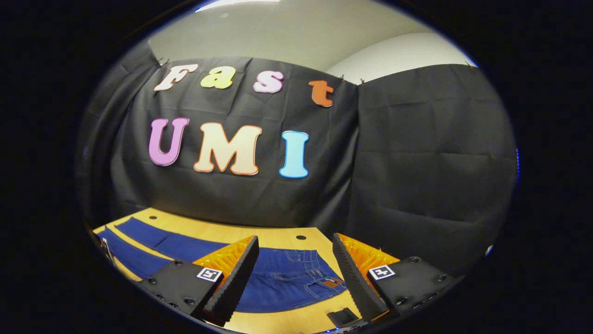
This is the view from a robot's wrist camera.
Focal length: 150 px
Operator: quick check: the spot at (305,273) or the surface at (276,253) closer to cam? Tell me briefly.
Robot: Closer: the spot at (305,273)
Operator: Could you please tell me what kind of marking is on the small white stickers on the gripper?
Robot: A black-and-white square tag pattern
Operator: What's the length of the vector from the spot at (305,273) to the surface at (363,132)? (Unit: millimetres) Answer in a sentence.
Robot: It's about 920 mm.
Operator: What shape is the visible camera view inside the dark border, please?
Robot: Roughly round or oval
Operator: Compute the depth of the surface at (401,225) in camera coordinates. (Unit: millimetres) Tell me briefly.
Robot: About 636 mm.
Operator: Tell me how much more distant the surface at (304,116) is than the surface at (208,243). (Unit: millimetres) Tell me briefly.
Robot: Just about 320 mm.
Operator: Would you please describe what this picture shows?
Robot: A fisheye view shows a gripper with two orange and black fingers over blue denim clothing on a wooden table, with colourful letters on a black curtain behind it.
